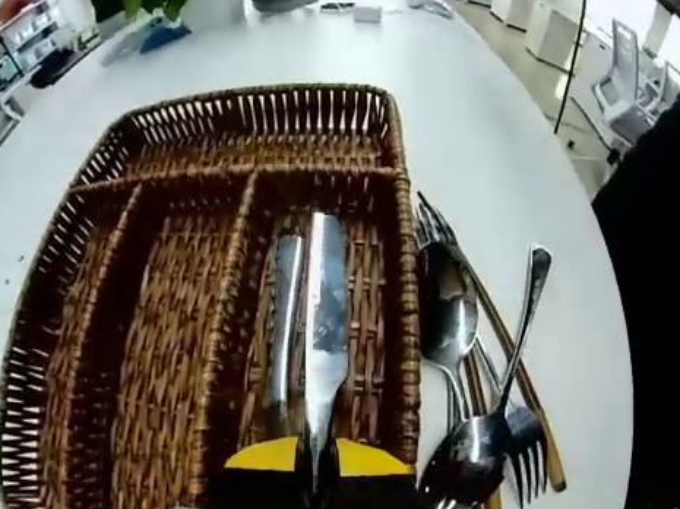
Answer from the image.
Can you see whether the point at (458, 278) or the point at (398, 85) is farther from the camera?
The point at (398, 85)
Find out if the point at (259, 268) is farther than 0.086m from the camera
Yes
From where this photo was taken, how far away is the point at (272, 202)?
0.189m
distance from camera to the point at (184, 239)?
0.196m
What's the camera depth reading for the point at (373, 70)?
0.336m
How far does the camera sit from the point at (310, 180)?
0.179m
